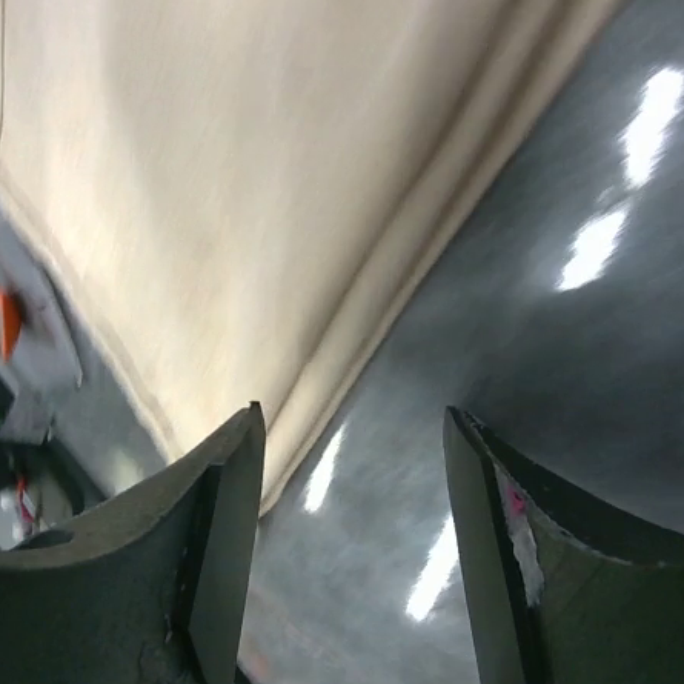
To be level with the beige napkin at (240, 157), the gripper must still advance 0.08 m.
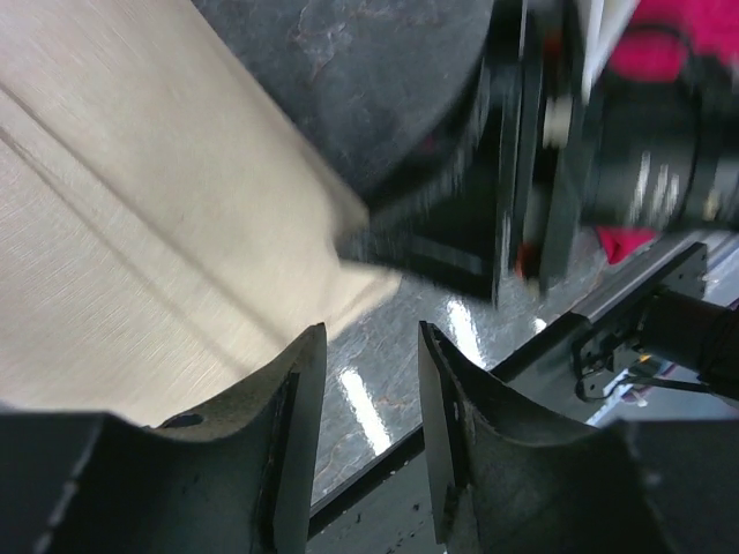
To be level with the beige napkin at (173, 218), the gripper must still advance 0.07 m.
